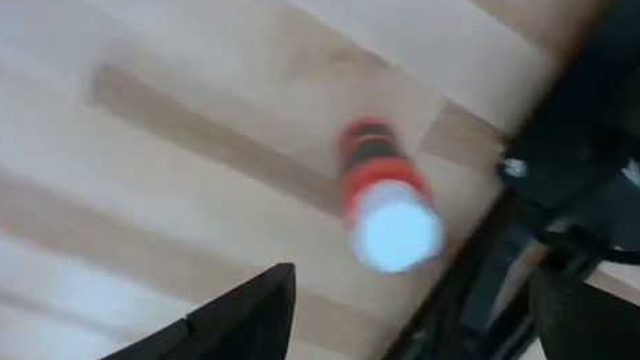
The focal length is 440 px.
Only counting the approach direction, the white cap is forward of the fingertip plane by 43 mm.
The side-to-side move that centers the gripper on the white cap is 6 mm left.
